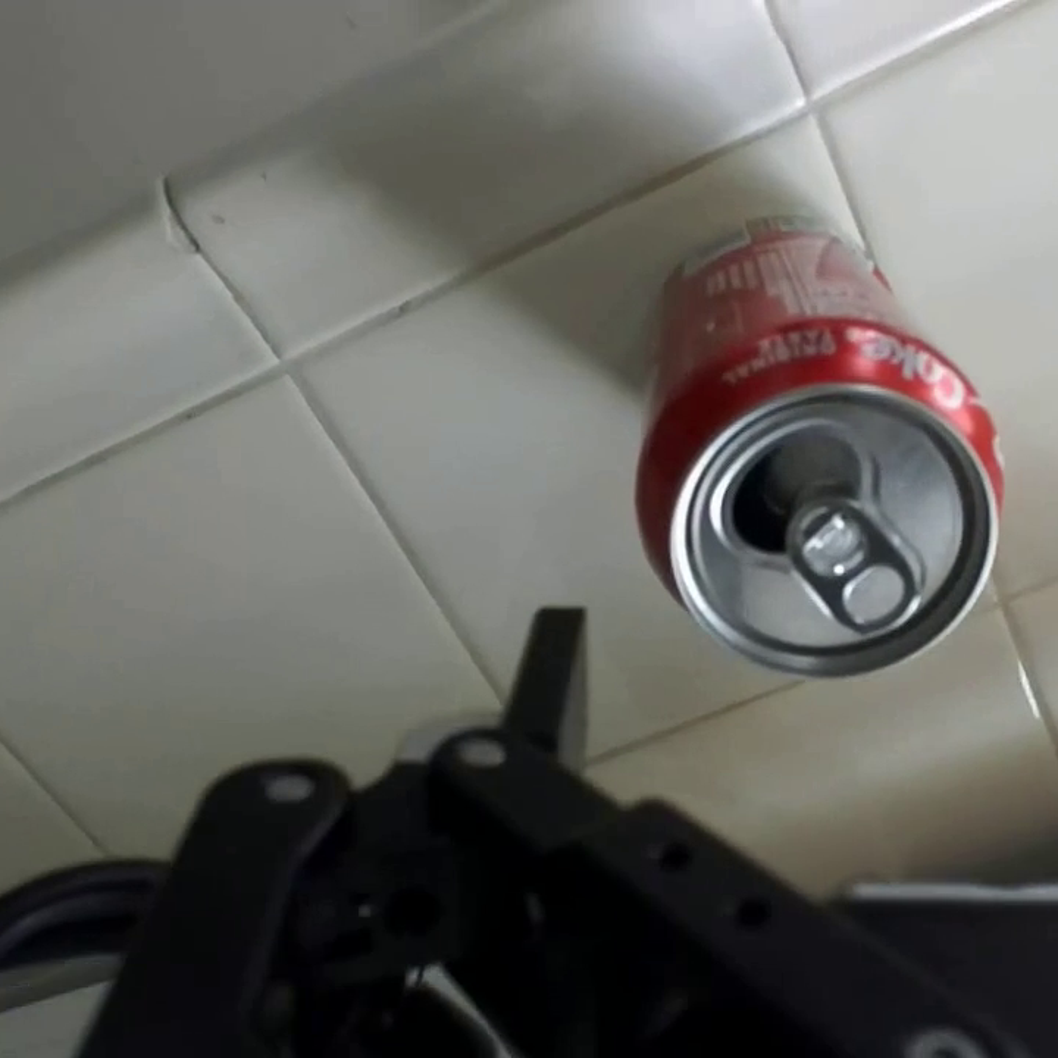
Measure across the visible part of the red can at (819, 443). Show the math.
Actual span ≈ 5.8 cm
Edge pixels: (658, 574), (936, 349)
Apparent span = sqrt((936 - 658)^2 + (574 - 349)^2) = 358 px
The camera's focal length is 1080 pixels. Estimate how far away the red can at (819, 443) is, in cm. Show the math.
Depth = focal length * actual span / apparent span = 1080 * 5.8 / 358 = 17.5 cm
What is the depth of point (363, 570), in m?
0.316
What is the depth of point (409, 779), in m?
0.117
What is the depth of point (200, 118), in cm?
35.3
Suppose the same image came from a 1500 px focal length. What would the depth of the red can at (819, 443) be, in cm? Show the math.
Depth = focal length * actual span / apparent span = 1500 * 5.8 / 358 = 24.3 cm
